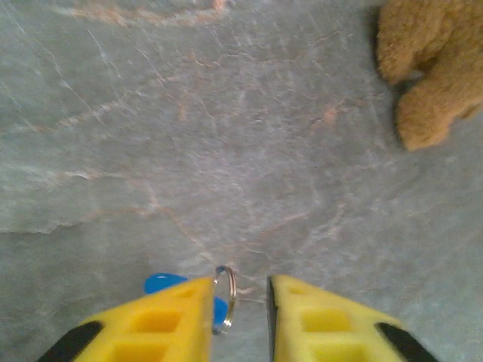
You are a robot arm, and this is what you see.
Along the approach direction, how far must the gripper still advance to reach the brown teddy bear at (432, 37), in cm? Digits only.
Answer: 20.8
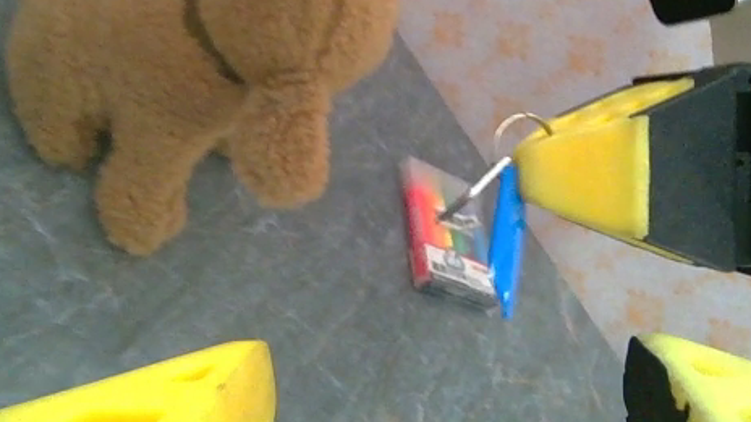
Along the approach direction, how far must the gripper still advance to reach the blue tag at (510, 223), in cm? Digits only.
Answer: 8.1
